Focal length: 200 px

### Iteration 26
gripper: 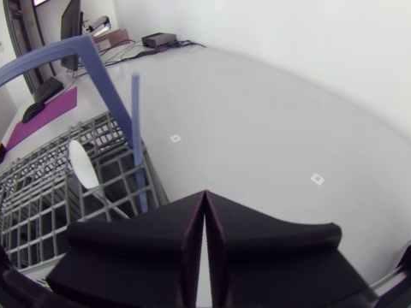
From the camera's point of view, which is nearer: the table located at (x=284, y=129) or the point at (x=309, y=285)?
the point at (x=309, y=285)

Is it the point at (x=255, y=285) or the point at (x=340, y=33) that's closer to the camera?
the point at (x=255, y=285)

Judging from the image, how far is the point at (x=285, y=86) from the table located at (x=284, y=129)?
~0.178 metres


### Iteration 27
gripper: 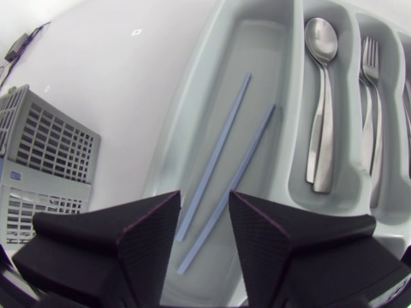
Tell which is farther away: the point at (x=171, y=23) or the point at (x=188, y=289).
the point at (x=171, y=23)

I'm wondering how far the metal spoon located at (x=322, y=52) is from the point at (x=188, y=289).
~0.277 metres

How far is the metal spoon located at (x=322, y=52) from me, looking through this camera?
~0.163 metres

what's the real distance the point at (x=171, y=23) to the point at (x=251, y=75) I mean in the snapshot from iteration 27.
~0.168 metres

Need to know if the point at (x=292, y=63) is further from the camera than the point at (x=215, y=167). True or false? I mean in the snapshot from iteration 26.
true

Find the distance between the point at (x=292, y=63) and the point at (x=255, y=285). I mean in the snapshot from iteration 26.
~0.566 metres

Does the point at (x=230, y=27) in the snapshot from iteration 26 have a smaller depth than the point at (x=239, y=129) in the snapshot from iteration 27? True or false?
false

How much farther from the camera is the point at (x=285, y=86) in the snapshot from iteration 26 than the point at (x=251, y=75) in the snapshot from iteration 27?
0.242 metres

